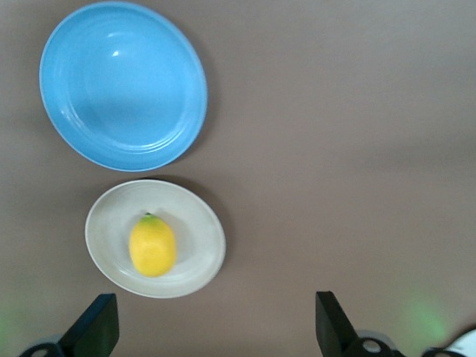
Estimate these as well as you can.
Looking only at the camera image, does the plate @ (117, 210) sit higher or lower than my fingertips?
Higher

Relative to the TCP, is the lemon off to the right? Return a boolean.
False

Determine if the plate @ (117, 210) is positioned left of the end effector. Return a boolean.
True

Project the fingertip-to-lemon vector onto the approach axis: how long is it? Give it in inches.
10.6

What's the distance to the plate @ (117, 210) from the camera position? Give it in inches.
18.4

